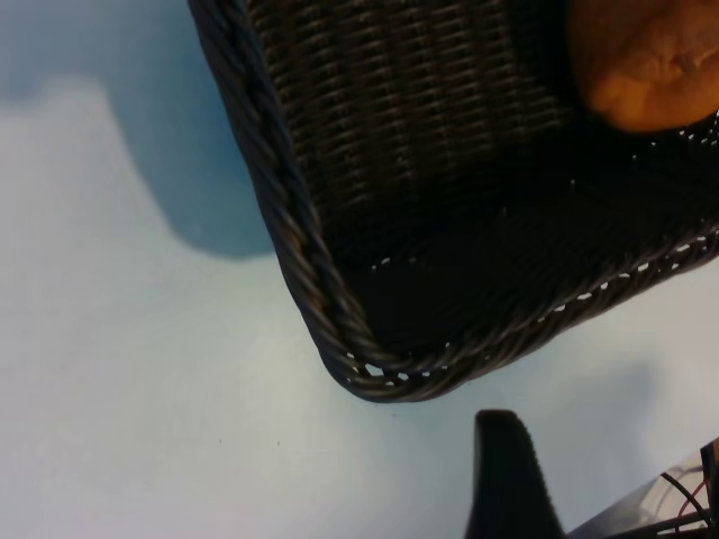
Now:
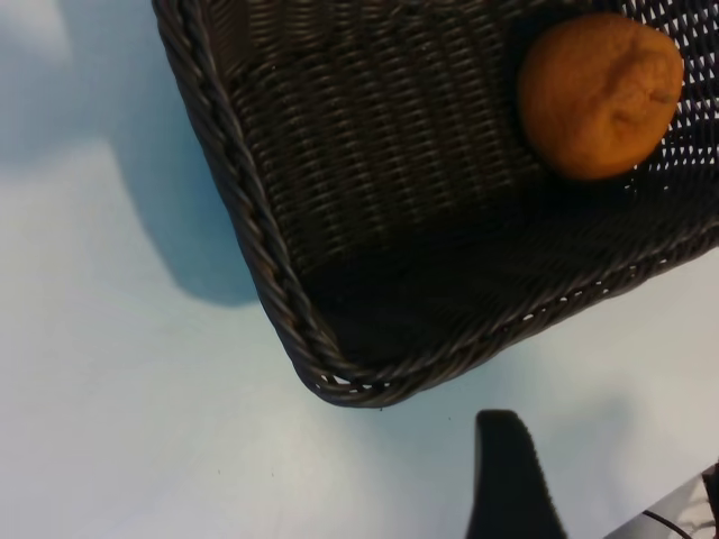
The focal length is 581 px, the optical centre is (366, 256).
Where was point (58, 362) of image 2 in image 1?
[33, 321]
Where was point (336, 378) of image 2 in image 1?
[368, 369]
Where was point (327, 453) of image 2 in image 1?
[336, 417]
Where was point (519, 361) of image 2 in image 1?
hidden
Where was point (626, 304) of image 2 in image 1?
hidden
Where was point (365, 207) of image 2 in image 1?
[394, 148]
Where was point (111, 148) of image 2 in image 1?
[88, 65]
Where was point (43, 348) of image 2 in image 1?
[13, 306]
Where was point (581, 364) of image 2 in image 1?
[610, 325]
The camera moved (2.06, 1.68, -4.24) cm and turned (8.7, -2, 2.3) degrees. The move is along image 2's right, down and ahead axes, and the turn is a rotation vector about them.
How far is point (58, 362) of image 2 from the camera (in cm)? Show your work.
In image 1: (33, 321)
Lens distortion: small
With the camera's turn undone = (33, 321) rotated by (-8.7, 2, -2.3) degrees = (54, 424)
Shift in y = 424 - 362 = 62 px
Pixels from centre = 424 - 256 = 168 px
Depth = (focal length · move down - pixels from centre · move ahead) / shift = (581 · 1.68 - 168 · (-4.24)) / 62 = (976.08 - (-712.32)) / 62 = 1688.4 / 62 = 27.2 cm
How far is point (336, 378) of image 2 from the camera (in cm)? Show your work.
In image 1: (368, 369)
Lens distortion: small
With the camera's turn undone = (368, 369) rotated by (-8.7, 2, -2.3) degrees = (395, 464)
Shift in y = 464 - 378 = 86 px
Pixels from centre = 464 - 256 = 208 px
Depth = (focal length · move down - pixels from centre · move ahead) / shift = (581 · 1.68 - 208 · (-4.24)) / 86 = (976.08 - (-881.92)) / 86 = 1858 / 86 = 21.6 cm
